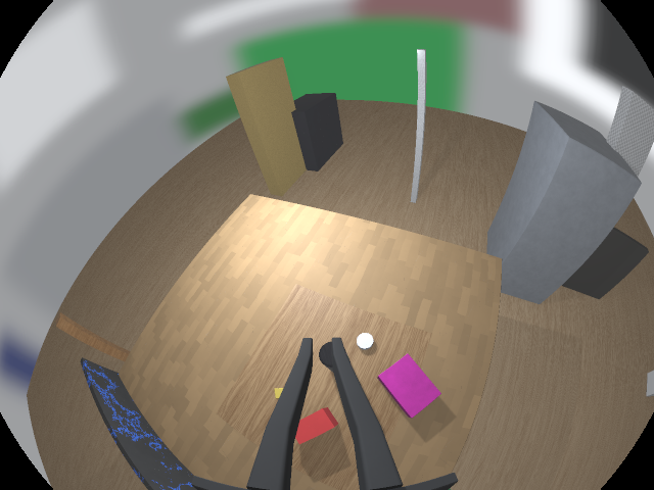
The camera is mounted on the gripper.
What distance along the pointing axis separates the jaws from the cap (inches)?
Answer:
11.7
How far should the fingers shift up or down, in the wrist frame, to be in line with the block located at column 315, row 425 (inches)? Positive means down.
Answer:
+12.5
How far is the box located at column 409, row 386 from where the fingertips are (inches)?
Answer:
14.2
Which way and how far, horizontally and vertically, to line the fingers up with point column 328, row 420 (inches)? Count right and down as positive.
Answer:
+0.4, +12.0
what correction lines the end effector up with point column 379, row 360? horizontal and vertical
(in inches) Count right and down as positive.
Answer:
+5.4, +10.2
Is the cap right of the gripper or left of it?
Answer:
right
